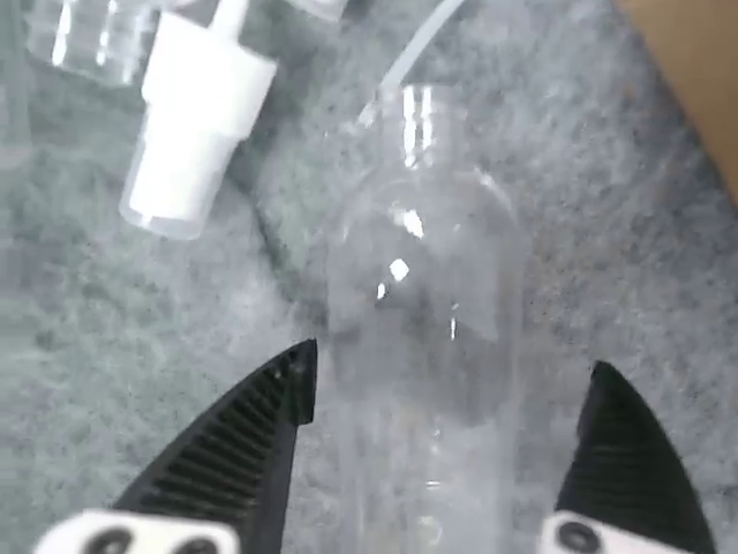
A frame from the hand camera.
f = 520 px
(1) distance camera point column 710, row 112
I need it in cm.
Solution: Around 11.6 cm.
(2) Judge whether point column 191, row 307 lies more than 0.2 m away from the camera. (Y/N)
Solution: N
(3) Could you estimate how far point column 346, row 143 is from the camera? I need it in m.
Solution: Its depth is about 0.123 m.
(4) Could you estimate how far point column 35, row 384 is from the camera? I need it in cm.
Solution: 14.1 cm from the camera.
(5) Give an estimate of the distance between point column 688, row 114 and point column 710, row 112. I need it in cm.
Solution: My estimate is 0.5 cm.
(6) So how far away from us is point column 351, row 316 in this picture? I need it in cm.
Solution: Maybe 13.5 cm.
